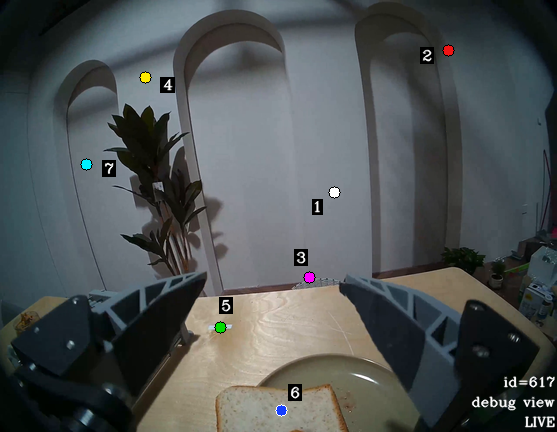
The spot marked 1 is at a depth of 1.52 m.
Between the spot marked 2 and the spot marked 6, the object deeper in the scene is the spot marked 2.
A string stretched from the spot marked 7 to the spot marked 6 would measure 2.41 m.
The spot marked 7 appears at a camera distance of 1.69 m.
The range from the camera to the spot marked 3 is 1.68 m.
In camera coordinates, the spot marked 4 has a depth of 1.36 m.
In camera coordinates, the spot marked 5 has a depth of 0.37 m.
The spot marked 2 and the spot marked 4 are 2.32 m apart.
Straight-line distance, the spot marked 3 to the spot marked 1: 0.70 m.
